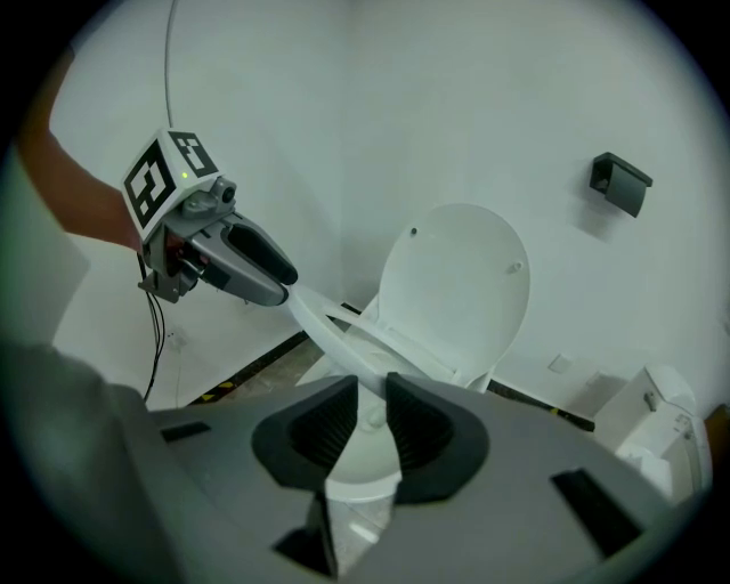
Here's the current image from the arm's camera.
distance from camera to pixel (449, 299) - 40.0 centimeters.
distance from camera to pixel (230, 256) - 12.3 centimeters.
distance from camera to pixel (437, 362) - 43.1 centimeters.
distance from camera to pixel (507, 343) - 29.8 centimeters.
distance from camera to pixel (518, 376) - 63.1 centimeters.
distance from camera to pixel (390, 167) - 64.2 centimeters.
